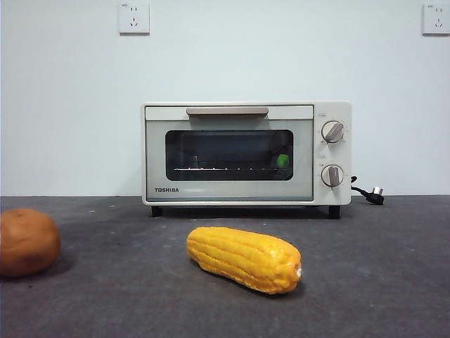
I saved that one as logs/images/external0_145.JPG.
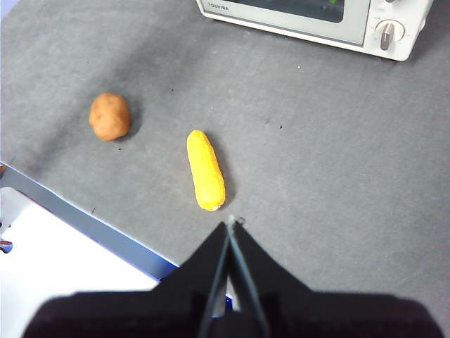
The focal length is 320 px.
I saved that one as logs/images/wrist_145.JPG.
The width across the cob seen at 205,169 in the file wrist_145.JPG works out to 44 millimetres.
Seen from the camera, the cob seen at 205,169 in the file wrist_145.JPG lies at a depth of 459 millimetres.
